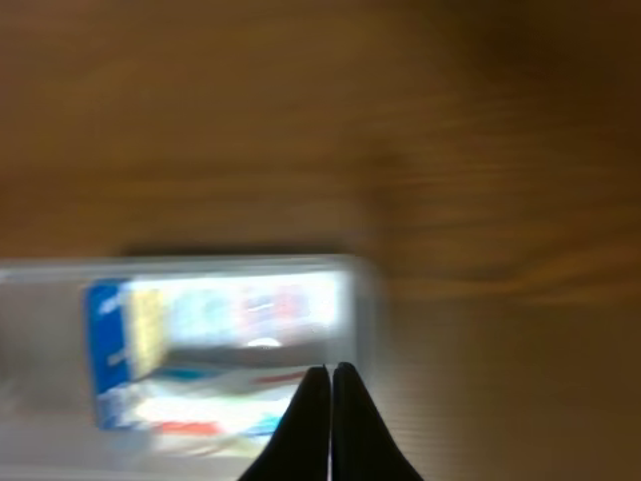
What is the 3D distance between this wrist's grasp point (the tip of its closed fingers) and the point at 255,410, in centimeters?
19.7

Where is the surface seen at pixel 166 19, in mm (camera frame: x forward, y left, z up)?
(297, 106, 152)

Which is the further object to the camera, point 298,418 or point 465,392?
point 465,392

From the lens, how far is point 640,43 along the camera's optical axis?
0.831ft

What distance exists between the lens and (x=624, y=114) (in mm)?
257

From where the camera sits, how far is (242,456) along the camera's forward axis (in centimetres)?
30.9

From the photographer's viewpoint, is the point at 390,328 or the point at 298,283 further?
the point at 390,328

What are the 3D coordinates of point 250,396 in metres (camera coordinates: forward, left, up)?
(0.273, 0.044, -0.098)

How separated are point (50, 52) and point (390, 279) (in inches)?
11.46

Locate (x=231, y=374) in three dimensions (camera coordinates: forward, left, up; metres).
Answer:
(0.273, 0.055, -0.084)

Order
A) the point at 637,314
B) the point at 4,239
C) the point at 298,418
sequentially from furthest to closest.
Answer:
the point at 4,239 → the point at 637,314 → the point at 298,418

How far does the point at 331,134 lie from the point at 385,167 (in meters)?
0.04

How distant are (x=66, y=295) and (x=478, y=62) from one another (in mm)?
330

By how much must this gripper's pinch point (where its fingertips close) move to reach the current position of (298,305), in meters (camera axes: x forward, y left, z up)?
(0.170, 0.015, -0.005)

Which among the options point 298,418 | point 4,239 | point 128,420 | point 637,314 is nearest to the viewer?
point 298,418

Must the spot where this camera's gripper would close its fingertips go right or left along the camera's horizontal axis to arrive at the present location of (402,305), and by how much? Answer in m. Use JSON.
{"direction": "right", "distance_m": 0.053}

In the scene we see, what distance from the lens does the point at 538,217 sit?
0.883 ft

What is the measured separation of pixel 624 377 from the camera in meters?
0.27

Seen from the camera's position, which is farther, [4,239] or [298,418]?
[4,239]

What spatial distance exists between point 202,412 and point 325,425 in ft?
0.78

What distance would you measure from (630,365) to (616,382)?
0.047 ft

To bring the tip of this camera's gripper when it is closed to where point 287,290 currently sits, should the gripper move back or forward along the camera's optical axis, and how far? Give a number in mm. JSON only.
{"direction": "forward", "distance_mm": 170}

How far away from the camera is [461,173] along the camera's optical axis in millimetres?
274

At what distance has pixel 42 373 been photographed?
331mm

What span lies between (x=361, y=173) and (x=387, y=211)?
0.03 meters

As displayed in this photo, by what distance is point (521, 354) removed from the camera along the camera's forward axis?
0.28m

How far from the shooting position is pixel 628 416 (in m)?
0.27
